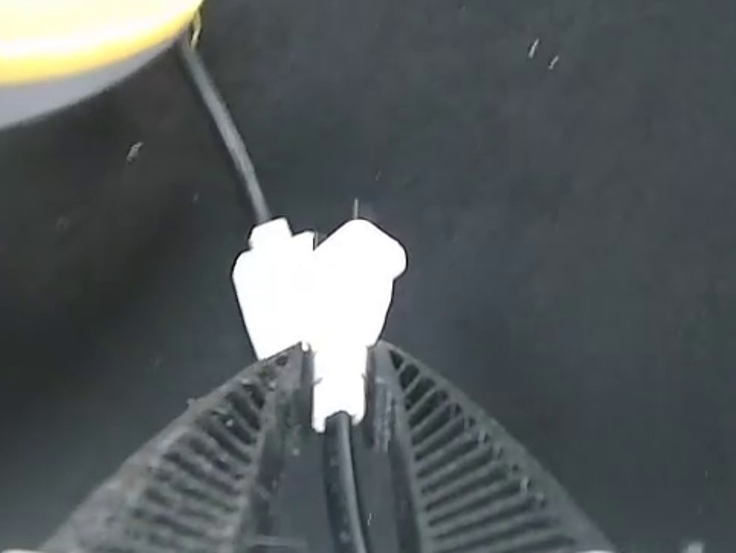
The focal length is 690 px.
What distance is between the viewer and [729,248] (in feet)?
0.803

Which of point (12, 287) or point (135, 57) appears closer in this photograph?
point (135, 57)

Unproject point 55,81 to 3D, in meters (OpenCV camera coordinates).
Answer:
(-0.060, -0.038, 0.135)

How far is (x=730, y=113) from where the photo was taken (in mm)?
245

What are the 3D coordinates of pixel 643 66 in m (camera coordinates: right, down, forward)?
(0.097, -0.074, 0.241)

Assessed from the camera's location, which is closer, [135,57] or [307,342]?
[307,342]

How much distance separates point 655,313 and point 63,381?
0.197 m

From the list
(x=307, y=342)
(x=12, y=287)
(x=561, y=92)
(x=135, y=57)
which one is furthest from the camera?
(x=561, y=92)

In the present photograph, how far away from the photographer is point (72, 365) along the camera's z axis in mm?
219

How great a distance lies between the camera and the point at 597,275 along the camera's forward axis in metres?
0.239

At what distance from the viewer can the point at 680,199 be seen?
0.243 metres

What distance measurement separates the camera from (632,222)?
24.1 centimetres

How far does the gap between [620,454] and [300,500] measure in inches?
4.35

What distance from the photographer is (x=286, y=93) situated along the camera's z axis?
226 millimetres

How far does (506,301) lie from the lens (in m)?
0.236

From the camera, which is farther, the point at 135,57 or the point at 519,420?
the point at 519,420

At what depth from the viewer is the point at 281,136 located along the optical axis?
0.742 ft

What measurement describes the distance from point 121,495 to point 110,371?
0.478 ft

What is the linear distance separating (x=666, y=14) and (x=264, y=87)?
0.144 metres

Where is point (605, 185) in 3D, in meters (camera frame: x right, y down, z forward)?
(0.083, -0.032, 0.239)

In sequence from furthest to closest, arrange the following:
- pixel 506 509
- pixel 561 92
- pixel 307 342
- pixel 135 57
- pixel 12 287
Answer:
pixel 561 92
pixel 12 287
pixel 135 57
pixel 307 342
pixel 506 509
